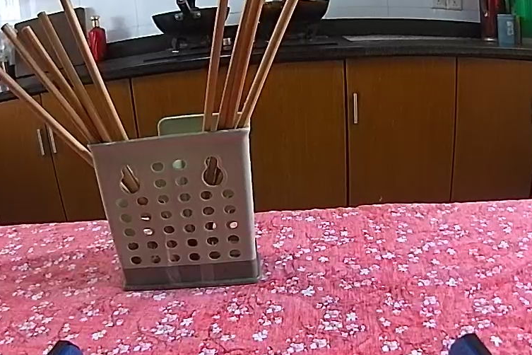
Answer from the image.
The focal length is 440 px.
Using the wrist camera's axes, express the position of the perforated utensil holder at [184, 230] relative to the chopstick at [242, 45] as left/right, up/down and forward/back distances.
A) right 2.1 inches, down 5.1 inches, forward 3.2 inches B) right 2.1 inches, up 5.1 inches, forward 3.2 inches C) left 2.1 inches, up 5.1 inches, forward 3.2 inches D) left 2.1 inches, down 5.1 inches, forward 3.2 inches
D
Is the perforated utensil holder at [184, 230] too wide to grasp if the fingers open to 9 inches?
A) Yes B) No
B
